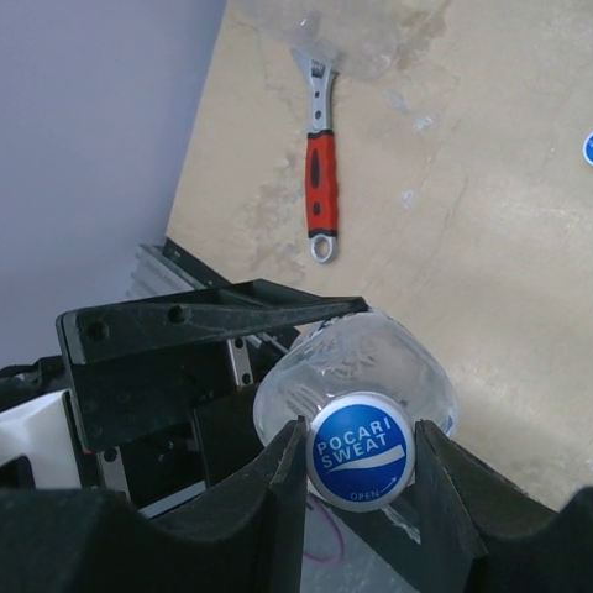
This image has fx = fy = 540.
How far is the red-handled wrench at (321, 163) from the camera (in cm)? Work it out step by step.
True span ≈ 21.0 cm
Endpoints: (313, 58), (329, 260)
Span in pixels = √((329 − 313)² + (260 − 58)²) = 203 px
Distance = focal length × true span / span in pixels = 540 × 21.0 / 203 = 55.9 cm
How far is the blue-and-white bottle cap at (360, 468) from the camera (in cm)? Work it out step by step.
True span ≈ 2.9 cm
Endpoints: (360, 392), (360, 510)
Span in pixels = 510 − 392 = 118 px
Distance = focal length × true span / span in pixels = 540 × 2.9 / 118 = 13.3 cm
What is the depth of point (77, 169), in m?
0.631
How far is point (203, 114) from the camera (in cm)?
67.3
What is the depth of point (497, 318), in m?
0.461
